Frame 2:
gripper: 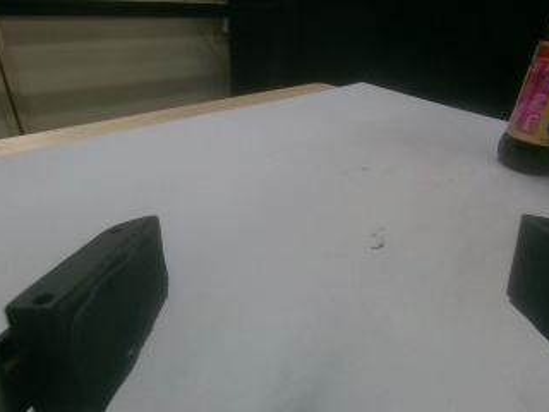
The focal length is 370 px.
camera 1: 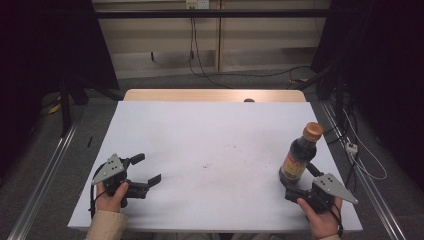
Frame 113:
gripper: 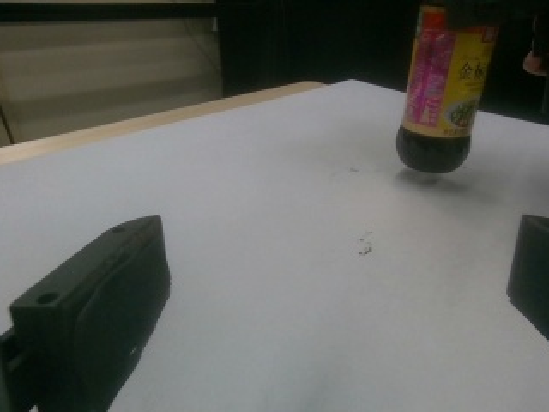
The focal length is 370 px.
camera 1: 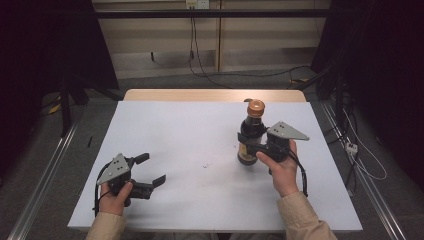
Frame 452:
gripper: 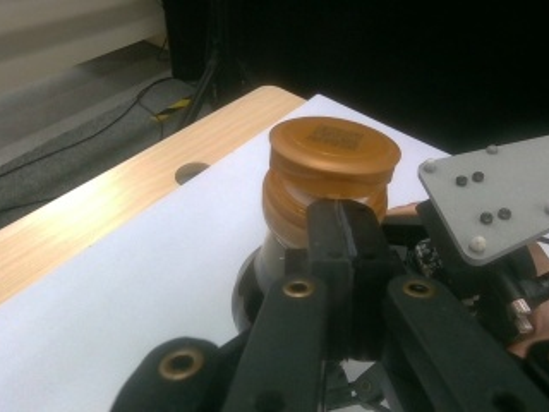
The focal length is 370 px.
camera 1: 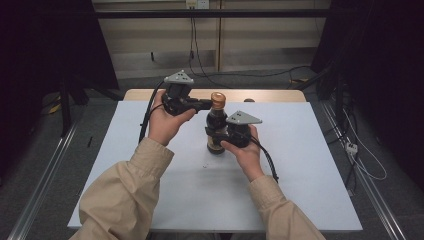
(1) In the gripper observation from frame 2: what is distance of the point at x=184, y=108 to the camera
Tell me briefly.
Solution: 56.9 centimeters or so.
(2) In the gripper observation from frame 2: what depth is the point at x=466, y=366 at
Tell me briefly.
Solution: About 18.3 centimeters.
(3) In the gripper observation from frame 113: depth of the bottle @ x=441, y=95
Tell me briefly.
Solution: I'd say 29.0 centimeters.
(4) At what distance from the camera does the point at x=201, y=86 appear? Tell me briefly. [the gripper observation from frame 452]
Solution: Roughly 153.2 centimeters.
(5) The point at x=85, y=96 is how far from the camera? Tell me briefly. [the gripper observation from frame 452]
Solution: Maybe 177.0 centimeters.
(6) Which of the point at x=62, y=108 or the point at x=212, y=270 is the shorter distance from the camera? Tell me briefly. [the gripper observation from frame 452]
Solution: Looks like the point at x=212, y=270.
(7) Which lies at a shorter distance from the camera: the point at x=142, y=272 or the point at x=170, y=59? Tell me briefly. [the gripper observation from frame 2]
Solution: The point at x=142, y=272 sits closer.
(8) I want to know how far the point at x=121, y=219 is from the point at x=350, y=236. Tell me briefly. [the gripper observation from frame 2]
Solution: Straight line: 17.0 centimeters.
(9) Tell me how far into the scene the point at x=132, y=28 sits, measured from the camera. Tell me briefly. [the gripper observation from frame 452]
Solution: The point at x=132, y=28 sits about 160.5 centimeters away.
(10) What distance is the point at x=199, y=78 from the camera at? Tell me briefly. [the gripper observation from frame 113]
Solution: Looks like 186.7 centimeters.
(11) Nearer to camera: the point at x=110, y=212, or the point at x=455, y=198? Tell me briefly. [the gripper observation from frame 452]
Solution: The point at x=455, y=198 sits closer.
